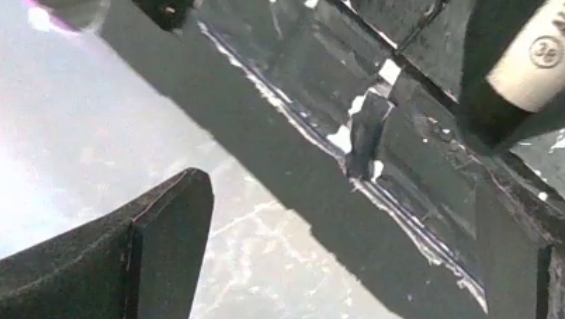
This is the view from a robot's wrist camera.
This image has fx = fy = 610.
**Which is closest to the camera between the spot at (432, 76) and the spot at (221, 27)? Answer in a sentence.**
That's the spot at (432, 76).

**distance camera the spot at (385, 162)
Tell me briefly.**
Looks like 316 millimetres.

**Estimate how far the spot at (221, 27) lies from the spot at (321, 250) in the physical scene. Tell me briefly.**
Around 141 millimetres.

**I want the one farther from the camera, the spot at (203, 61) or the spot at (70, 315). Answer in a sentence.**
The more distant is the spot at (203, 61).

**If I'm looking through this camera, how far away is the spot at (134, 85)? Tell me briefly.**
406 millimetres from the camera.

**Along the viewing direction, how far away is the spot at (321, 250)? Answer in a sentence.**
The spot at (321, 250) sits about 362 millimetres away.

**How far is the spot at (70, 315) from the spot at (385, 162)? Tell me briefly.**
Around 244 millimetres.

